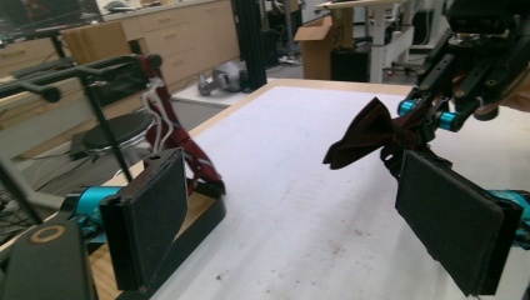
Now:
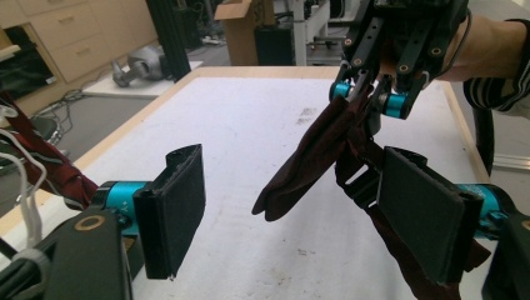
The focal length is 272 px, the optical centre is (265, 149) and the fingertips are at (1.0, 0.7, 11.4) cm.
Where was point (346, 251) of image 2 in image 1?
[401, 238]
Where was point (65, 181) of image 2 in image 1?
[180, 141]
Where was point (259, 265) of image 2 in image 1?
[318, 236]
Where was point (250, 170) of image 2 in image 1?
[318, 163]
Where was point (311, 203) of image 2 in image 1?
[372, 196]
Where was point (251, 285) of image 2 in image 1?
[310, 249]
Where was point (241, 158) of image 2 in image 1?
[311, 153]
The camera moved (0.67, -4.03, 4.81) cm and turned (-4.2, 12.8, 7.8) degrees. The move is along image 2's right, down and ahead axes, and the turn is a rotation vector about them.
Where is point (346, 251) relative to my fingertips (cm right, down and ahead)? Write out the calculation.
Match in image 1: (401, 238)
Lens distortion: small
With the camera's turn undone = (401, 238) rotated by (4.2, -12.8, -7.8) degrees = (338, 197)
Disparity in y = 197 - 251 = -54 px
Pixels from centre = 197 - 149 = 48 px
Depth = (focal length * move down - pixels from centre * move ahead) / disparity = (272 * (-4.03) - 48 * 4.81) / (-54) = (-1096.16 - 230.88) / (-54) = -1327.04 / (-54) = 24.6 cm
Right of the camera = (x - centre x) * depth / focal length = (346 - 265) * 24.6 / 272 = 7.3 cm
Down from the camera = (y - centre y) * depth / focal length = (251 - 149) * 24.6 / 272 = 9.2 cm
Offset = (right, down, depth) - fingertips = (7.3, 9.2, 24.6) - (1.0, 0.7, 11.4) = (6.3, 8.5, 13.2) cm
Between the fingers? no
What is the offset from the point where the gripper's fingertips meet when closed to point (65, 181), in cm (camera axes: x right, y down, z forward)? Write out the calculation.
Match in image 1: (180, 141)
Lens distortion: small
With the camera's turn undone = (180, 141) rotated by (4.2, -12.8, -7.8) degrees = (105, 136)
Disparity in y = 136 - 181 = -45 px
Pixels from centre = 136 - 149 = -13 px
Depth = (focal length * move down - pixels from centre * move ahead) / disparity = (272 * (-4.03) - (-13) * 4.81) / (-45) = (-1096.16 - (-62.53)) / (-45) = -1033.63 / (-45) = 23.0 cm
Right of the camera = (x - centre x) * depth / focal length = (65 - 265) * 23.0 / 272 = -16.9 cm
Down from the camera = (y - centre y) * depth / focal length = (181 - 149) * 23.0 / 272 = 2.7 cm
Offset = (right, down, depth) - fingertips = (-16.9, 2.7, 23.0) - (1.0, 0.7, 11.4) = (-17.9, 2.0, 11.6) cm
Between the fingers? no
